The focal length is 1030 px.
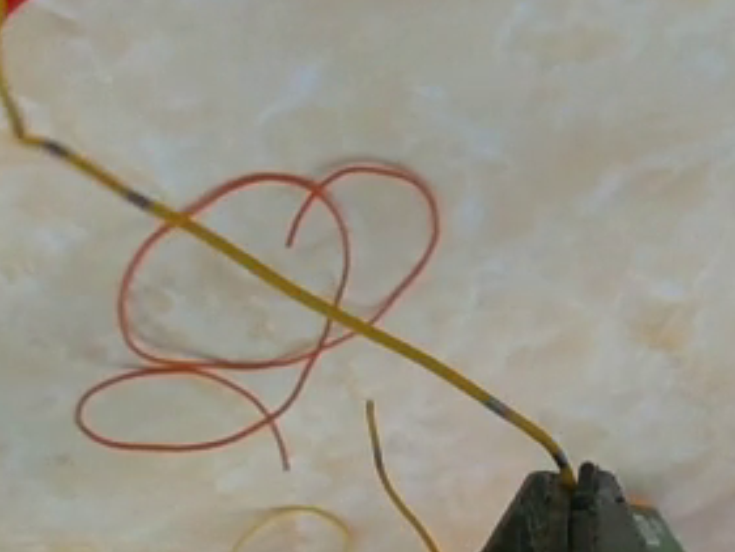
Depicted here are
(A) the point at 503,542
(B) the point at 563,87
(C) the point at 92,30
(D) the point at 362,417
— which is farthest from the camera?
(D) the point at 362,417

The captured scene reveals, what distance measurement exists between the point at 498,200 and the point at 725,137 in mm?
100

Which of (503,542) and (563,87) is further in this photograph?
(563,87)

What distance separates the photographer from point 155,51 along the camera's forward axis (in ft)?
0.940

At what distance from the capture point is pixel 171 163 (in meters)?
0.313

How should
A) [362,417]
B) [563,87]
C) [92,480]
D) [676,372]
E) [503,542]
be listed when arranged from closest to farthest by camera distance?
[503,542] → [563,87] → [92,480] → [362,417] → [676,372]

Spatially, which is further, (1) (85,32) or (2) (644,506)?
(2) (644,506)

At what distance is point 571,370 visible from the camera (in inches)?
18.43

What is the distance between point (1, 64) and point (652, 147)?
0.727 feet

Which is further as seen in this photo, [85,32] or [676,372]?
[676,372]

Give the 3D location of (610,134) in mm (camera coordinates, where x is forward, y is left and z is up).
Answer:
(367, -88, 52)

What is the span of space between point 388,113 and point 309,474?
0.184 m

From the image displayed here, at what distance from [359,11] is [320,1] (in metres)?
0.012

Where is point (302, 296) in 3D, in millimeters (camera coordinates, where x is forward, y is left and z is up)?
(370, 22, -8)

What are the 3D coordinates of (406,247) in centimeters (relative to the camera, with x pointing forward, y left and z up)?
(37.2, -1.5, 1.0)

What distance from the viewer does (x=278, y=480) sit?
0.441m

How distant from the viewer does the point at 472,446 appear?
0.480 metres

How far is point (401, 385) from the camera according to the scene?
0.427 metres

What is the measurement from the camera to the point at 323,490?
461mm

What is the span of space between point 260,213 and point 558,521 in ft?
0.773

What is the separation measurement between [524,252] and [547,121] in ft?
0.201

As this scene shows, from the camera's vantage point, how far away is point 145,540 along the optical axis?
436 mm

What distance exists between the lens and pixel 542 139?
35.8 centimetres
